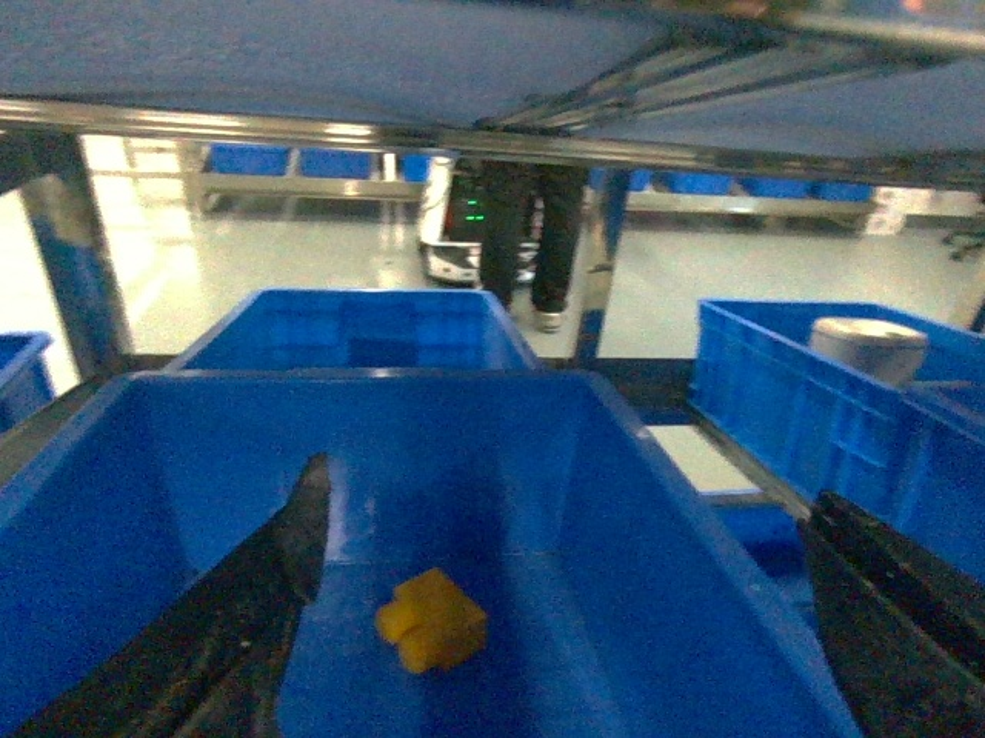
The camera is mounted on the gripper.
the orange-yellow block width across: 5.8 cm
more distant: the deep blue bin near 282,329 or the orange-yellow block: The deep blue bin
